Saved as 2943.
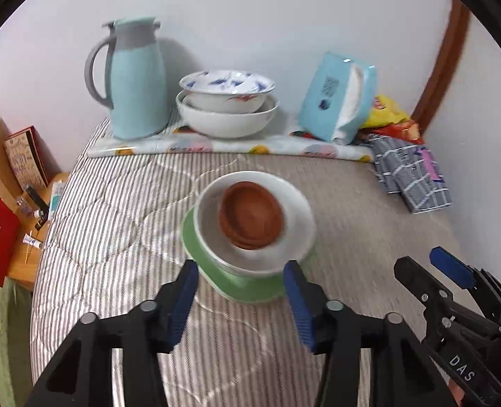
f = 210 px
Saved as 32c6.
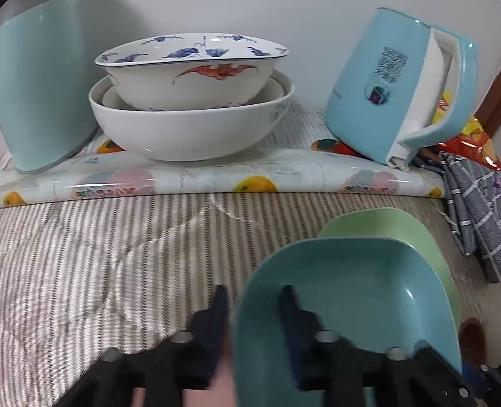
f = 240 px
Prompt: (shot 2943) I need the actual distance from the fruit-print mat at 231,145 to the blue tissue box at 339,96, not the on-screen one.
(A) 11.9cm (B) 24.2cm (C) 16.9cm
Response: (B) 24.2cm

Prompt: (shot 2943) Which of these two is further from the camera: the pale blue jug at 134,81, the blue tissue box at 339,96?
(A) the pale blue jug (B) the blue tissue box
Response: (B) the blue tissue box

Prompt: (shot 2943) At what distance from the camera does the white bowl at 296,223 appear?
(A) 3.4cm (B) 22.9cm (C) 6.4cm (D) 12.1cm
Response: (B) 22.9cm

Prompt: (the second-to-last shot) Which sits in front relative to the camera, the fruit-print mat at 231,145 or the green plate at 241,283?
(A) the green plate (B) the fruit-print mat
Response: (A) the green plate

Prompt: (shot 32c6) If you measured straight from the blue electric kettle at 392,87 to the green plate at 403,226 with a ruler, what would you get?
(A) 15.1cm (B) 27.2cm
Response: (A) 15.1cm

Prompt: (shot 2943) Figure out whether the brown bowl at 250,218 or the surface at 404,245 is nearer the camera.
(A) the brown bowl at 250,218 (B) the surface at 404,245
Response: (A) the brown bowl at 250,218

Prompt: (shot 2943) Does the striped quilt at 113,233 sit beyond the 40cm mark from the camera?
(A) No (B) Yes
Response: (A) No

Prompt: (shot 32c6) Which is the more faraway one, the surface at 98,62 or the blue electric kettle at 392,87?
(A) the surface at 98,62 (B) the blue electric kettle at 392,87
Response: (B) the blue electric kettle at 392,87

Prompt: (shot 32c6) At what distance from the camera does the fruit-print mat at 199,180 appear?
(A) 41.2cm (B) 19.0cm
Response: (B) 19.0cm

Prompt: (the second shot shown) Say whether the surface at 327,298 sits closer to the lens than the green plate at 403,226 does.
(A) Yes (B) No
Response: (A) Yes

